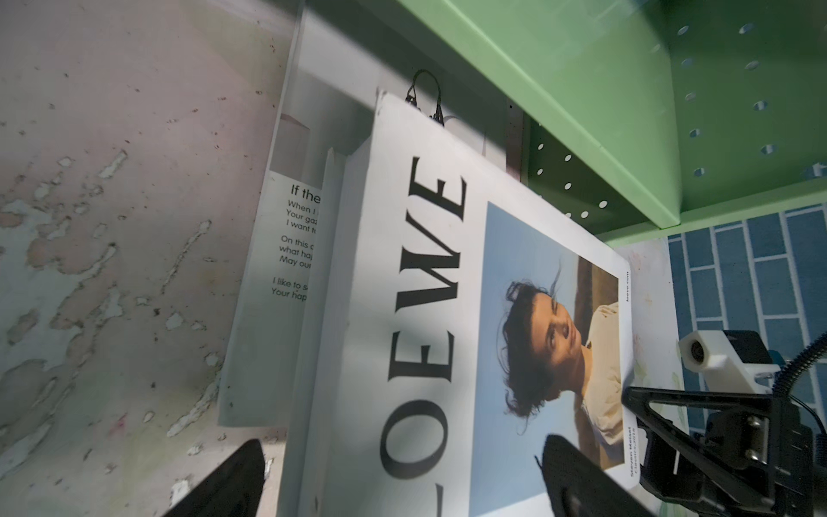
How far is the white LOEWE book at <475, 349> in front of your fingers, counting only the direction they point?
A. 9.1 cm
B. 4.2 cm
B
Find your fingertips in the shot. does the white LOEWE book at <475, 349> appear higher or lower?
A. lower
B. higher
B
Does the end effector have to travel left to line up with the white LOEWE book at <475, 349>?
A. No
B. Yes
A
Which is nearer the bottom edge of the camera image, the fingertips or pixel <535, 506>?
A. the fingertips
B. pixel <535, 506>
B
